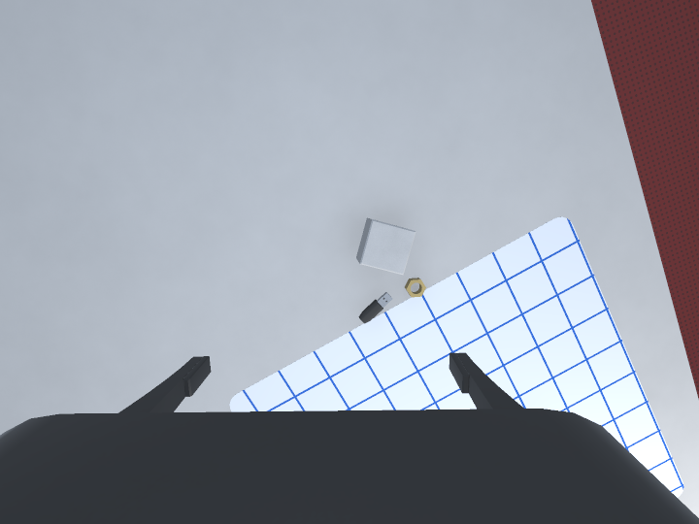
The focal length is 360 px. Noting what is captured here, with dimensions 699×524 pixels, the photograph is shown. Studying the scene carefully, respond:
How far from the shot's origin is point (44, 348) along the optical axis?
0.319 meters

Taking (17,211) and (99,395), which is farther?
(99,395)

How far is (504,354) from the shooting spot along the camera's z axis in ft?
1.149

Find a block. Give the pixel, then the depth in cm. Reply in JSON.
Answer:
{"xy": [385, 246], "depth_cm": 28.8}

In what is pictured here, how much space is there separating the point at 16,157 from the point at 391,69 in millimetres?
320

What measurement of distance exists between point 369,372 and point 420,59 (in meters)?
0.284

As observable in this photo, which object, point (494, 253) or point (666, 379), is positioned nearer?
point (494, 253)

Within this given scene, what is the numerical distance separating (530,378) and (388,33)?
0.347m

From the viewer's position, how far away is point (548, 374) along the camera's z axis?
14.04 inches

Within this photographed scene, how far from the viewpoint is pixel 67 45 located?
0.283m

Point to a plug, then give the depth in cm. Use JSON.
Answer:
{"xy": [375, 308], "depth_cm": 32.3}

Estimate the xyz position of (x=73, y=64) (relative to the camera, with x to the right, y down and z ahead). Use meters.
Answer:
(-0.221, -0.158, 0.285)

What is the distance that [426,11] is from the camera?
29.7 centimetres

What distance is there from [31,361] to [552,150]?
50.6cm

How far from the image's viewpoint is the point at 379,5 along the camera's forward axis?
0.294 metres

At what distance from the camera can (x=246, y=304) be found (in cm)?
32.5

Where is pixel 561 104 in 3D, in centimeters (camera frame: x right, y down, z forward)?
(18.8, -14.0, 31.6)

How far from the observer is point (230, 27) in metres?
0.289

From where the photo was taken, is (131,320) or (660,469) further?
(660,469)

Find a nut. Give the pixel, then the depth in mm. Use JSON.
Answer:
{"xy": [418, 291], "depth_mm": 329}
